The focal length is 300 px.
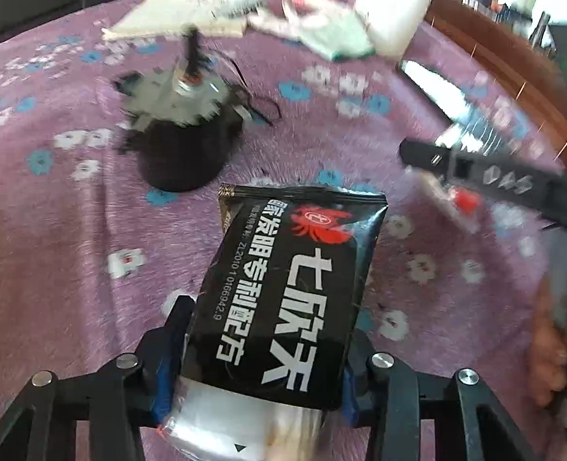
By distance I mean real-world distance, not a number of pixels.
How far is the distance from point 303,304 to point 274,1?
17.63 inches

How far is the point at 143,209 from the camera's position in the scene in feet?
0.513

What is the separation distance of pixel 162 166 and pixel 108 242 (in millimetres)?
51

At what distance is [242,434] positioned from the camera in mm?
73

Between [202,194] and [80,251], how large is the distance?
0.255 feet

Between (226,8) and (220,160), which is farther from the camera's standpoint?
(226,8)

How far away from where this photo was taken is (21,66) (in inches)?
9.61

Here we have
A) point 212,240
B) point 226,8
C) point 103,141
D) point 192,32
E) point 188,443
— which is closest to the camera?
point 188,443

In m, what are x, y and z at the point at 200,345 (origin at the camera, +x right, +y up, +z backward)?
(-0.025, -0.036, -0.085)

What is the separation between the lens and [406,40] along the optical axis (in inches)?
11.72

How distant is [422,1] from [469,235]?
279 millimetres

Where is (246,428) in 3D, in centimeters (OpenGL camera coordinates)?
(-1.0, -5.8, -7.4)

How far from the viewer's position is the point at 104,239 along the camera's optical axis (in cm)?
14.2

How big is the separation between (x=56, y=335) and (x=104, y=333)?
1.11 inches

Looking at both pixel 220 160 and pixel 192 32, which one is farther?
pixel 220 160

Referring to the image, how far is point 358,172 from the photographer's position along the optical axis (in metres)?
0.196

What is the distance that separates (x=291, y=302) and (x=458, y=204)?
6.76 inches

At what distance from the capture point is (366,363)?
0.082 meters

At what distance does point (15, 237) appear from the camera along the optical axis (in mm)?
129

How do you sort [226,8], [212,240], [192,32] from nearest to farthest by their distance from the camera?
[192,32] → [212,240] → [226,8]

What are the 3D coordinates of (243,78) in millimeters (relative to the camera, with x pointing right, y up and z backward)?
(-33, 135, -239)

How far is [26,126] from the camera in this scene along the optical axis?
0.176 meters

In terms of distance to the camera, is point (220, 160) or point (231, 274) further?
point (220, 160)
